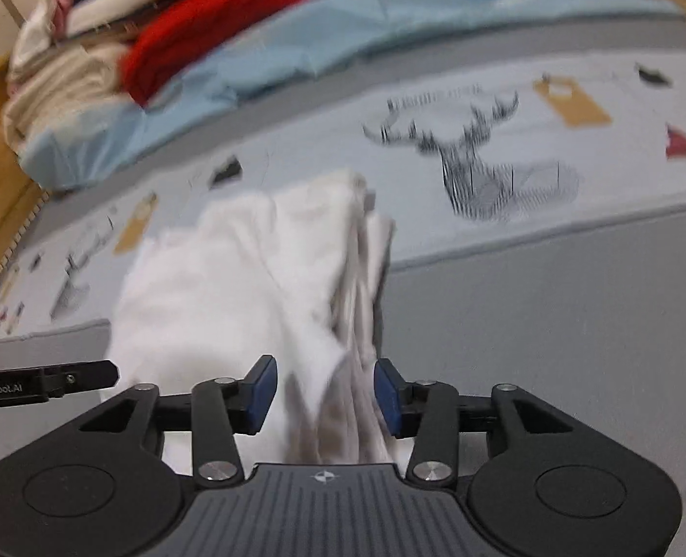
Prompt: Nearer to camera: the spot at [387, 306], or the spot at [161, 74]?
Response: spot at [387, 306]

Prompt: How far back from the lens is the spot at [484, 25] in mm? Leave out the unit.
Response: 503

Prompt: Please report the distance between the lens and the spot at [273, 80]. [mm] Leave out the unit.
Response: 629

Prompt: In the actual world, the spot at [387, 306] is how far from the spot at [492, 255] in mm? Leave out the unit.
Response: 85

